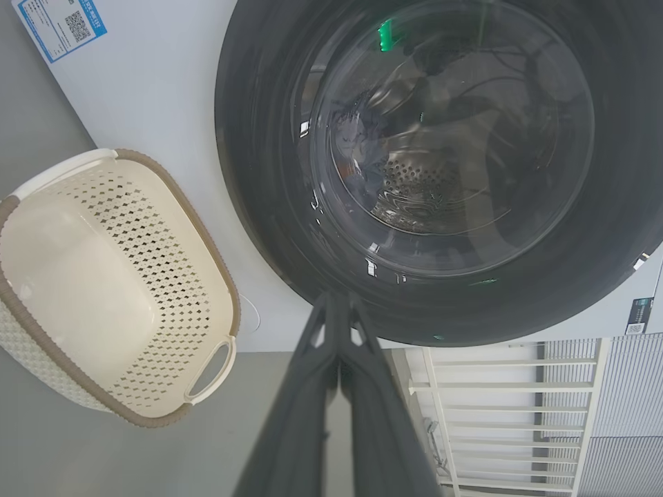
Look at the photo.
Now find how far the point at (336, 43) is from the point at (61, 237). I need it in mm. Answer in a sentence.
The distance from the point at (61, 237) to the point at (336, 43) is 409 mm.
Please determine how far apart the drum located at (420, 183) and the point at (104, 162) are. I need it in mm. Answer in a sentence.
The real-world distance between the drum located at (420, 183) and the point at (104, 162) is approximately 350 mm.
Which of the point at (478, 69) and the point at (146, 213) is at the front, depth-wise? Answer in a sentence.
Between the point at (146, 213) and the point at (478, 69), the nearer to the camera turns out to be the point at (478, 69).
farther from camera: the point at (336, 43) than the drum located at (420, 183)? True or false?
false
What depth would a depth sensor at the camera report for the point at (575, 59), in mm? Answer in a sentence.
From the viewpoint of this photo, the point at (575, 59) is 280 mm away.
Kindly provide the distance between the point at (478, 69) and the point at (575, 59). I need it in mm. Answer in a sentence.
The 3D distance between the point at (478, 69) and the point at (575, 59) comes to 83 mm.
Distance, the point at (373, 141) to the point at (146, 213), in mm? Answer in a sentence.
Between the point at (373, 141) and the point at (146, 213), the distance is 300 mm.
